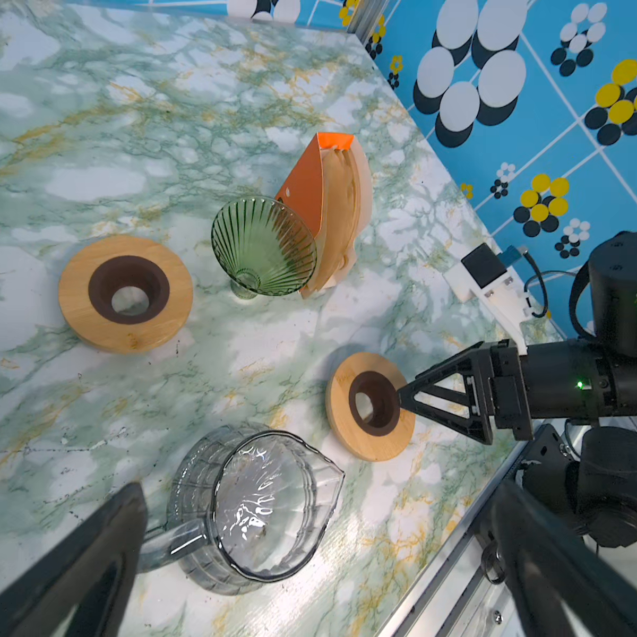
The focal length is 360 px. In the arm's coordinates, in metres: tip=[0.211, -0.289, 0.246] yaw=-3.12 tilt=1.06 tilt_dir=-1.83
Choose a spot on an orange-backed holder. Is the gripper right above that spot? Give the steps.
Orange-backed holder: at (304, 181)
Going straight down, the gripper lands at: (206, 510)
Error right in the image ≈ 0.060 m
Error up in the image ≈ 0.274 m
Image right, in the arm's axes = (cos(yaw), sin(yaw)) = (cos(-3.12), sin(-3.12)) = (-1.000, -0.022)
Image up, in the arm's axes = (-sin(yaw), cos(yaw)) = (0.022, -1.000)
Move = error right × image right + error up × image up = 0.060 × (-1.000, -0.022) + 0.274 × (0.022, -1.000) = (-0.054, -0.275) m
New position = tip + move = (0.211, -0.289) + (-0.054, -0.275) = (0.157, -0.564) m
Distance to move = √((-0.054)² + (-0.275)²) = 0.280 m
Lined up (within 0.02 m)? 0.280 ≥ 0.02, so no
